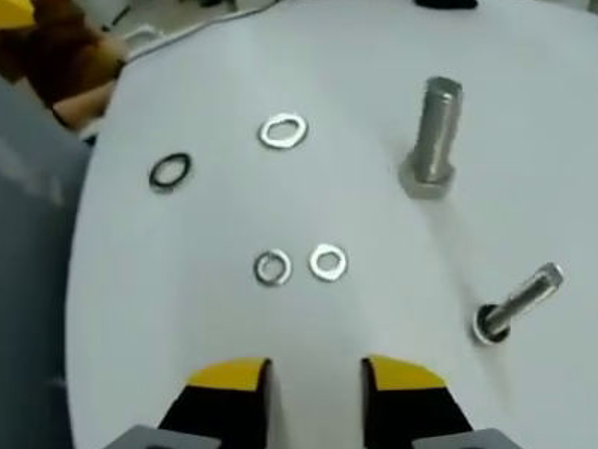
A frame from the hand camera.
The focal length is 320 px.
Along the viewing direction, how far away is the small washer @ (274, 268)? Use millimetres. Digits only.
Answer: 159
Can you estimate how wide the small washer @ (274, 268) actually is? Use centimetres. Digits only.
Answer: 1.9
